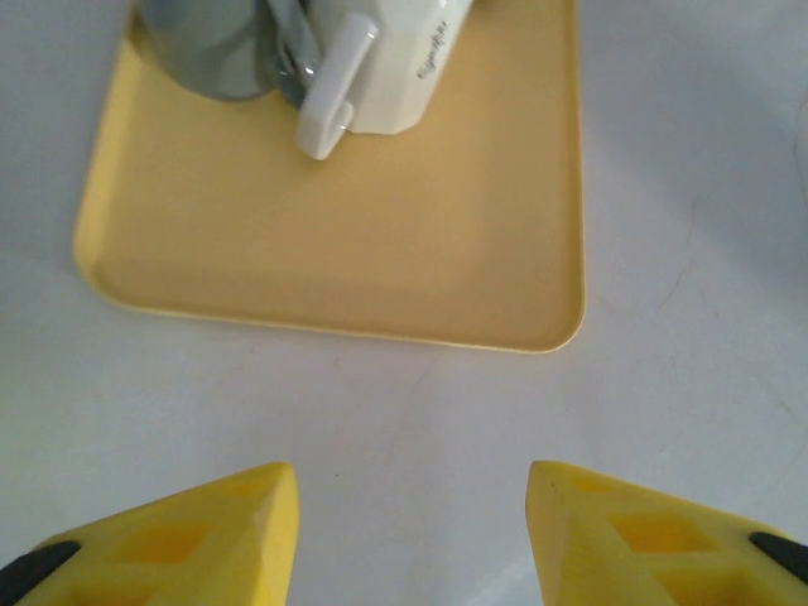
A point one quarter of the way from the grey mug at (208, 43) toward the white mug at (393, 65) lies on which side of the grey mug at (208, 43), right or left? Return JSON.
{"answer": "right"}
Which side of the gripper, from the camera's view, would a correct description put the grey mug at (208, 43) on, left or right? Return JSON.
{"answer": "left"}
